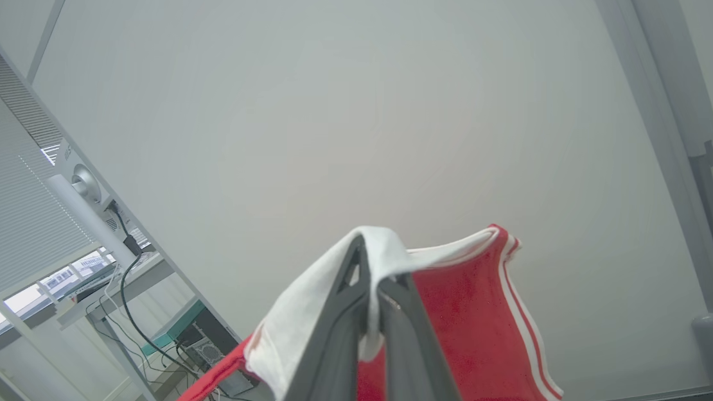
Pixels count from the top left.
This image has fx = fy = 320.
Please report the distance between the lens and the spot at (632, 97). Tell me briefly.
The depth of the spot at (632, 97) is 0.35 meters.

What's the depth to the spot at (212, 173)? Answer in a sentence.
The z-distance from the camera to the spot at (212, 173) is 0.60 meters.

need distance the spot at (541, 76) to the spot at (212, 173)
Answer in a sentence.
Measured in 3D, the distance from the spot at (541, 76) to the spot at (212, 173) is 0.56 meters.

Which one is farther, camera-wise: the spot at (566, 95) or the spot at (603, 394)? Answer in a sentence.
Of the spot at (566, 95) and the spot at (603, 394), the camera is farther from the spot at (603, 394).

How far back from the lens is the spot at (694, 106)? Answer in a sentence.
By my estimate, the spot at (694, 106) is 0.33 meters from the camera.

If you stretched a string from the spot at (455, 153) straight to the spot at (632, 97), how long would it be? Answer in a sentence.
In the real scene, the spot at (455, 153) and the spot at (632, 97) are separated by 0.21 meters, point to point.

